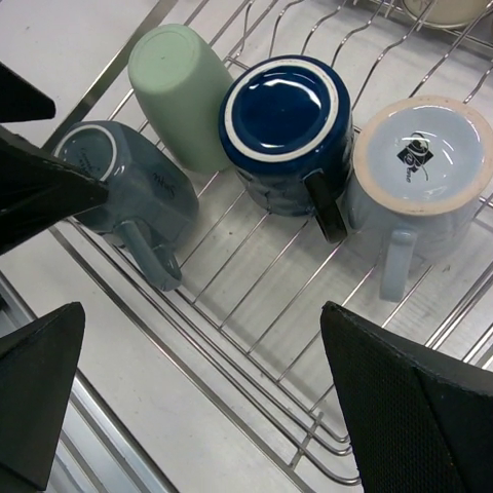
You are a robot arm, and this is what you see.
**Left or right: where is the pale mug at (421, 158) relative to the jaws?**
right

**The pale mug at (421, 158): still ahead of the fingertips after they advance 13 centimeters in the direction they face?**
no

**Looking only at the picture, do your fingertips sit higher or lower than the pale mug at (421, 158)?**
lower

